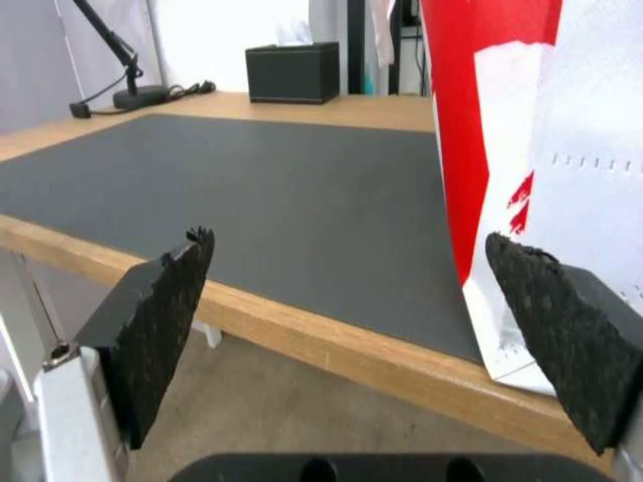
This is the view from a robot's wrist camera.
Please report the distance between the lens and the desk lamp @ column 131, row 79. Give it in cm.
89.1 cm.
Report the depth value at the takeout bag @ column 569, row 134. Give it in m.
0.163 m.
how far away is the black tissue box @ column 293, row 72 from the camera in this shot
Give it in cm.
76.1 cm.
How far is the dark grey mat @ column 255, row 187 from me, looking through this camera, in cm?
44.1 cm.
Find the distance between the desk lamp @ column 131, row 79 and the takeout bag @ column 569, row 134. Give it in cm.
102.1 cm.
